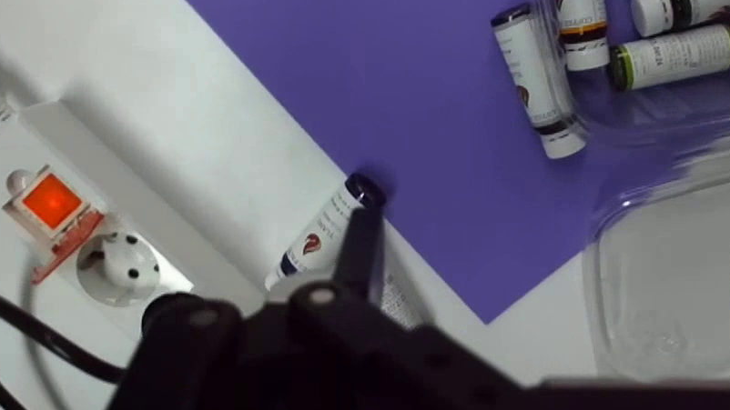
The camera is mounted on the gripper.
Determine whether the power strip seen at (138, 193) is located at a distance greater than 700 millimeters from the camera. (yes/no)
no
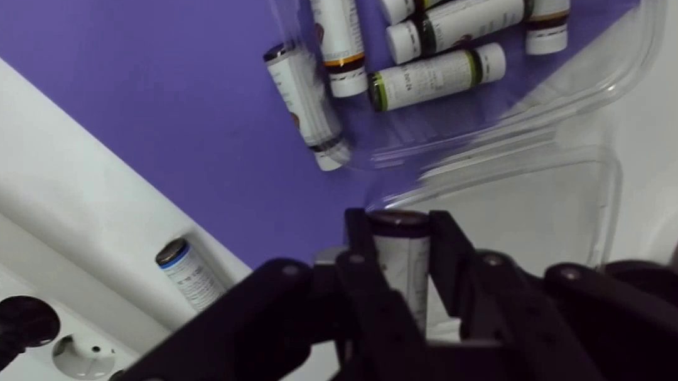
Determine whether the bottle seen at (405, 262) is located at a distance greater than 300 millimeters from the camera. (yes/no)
no
